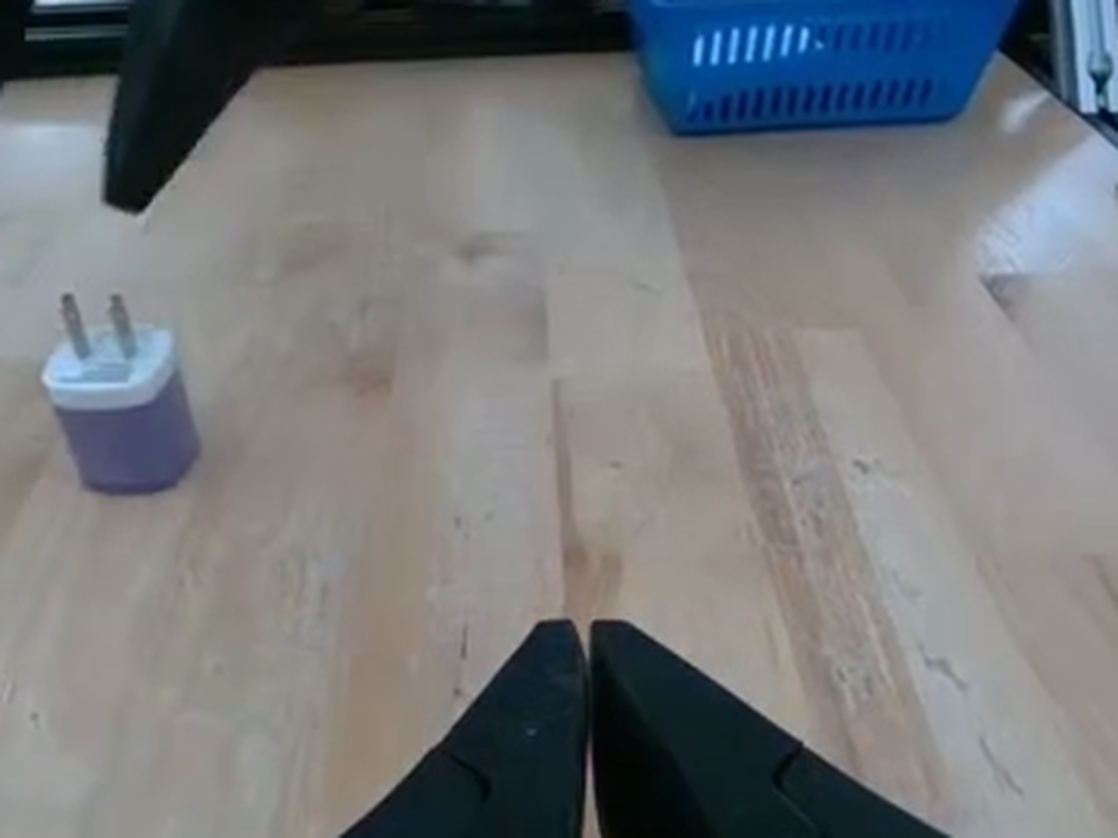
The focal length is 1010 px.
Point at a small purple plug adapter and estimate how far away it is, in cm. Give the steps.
Pixel: (123, 412)
Edge pixels: (53, 406), (181, 377)
Apparent size = √((181 - 53)² + (406 - 377)²) = 131 px
Actual size ≈ 3.1 cm
Distance = focal length × actual size / apparent size = 1010 × 3.1 / 131 = 23.9 cm
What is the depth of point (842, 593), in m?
0.224
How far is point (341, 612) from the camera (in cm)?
22.8
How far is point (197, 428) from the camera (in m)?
0.284
